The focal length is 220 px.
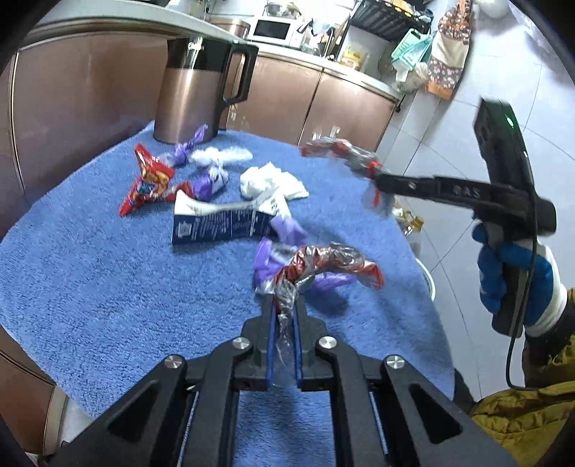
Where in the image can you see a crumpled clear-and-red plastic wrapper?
(323,264)

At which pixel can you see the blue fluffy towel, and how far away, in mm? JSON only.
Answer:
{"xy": [108, 273], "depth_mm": 159}

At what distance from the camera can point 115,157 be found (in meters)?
0.300

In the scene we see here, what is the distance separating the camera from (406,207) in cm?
97.2

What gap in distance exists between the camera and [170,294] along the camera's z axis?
16.9 cm

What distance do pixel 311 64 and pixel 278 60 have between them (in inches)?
6.99

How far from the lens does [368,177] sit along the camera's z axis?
0.207 metres

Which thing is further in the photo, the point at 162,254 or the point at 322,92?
the point at 322,92

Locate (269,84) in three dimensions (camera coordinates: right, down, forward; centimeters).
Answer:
(-7.9, -86.3, 98.5)

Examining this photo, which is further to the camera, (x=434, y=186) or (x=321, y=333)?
(x=434, y=186)

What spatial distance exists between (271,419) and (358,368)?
0.109 m

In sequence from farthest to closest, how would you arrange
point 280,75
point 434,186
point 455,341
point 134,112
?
point 280,75 > point 455,341 > point 134,112 > point 434,186

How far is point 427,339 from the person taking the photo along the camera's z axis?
0.200m

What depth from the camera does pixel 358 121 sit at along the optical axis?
1.068 m

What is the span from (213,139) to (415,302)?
494mm

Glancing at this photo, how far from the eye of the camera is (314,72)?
0.915 metres

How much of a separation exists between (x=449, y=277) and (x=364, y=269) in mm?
708

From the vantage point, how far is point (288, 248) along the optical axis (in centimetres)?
18.6

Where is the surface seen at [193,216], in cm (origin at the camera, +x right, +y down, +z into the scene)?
(-8.4, -2.4, 19.2)
